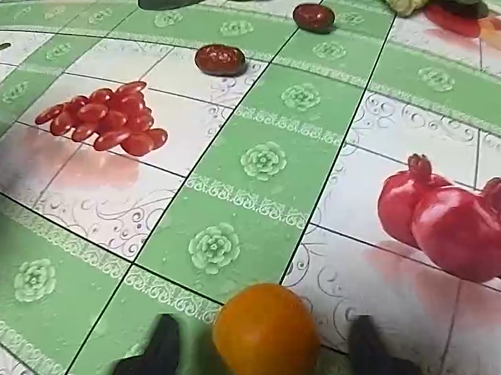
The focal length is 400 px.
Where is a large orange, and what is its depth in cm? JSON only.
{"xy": [265, 337], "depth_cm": 10.9}
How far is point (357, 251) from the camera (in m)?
0.156
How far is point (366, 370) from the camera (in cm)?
10.1
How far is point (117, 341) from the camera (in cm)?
13.8
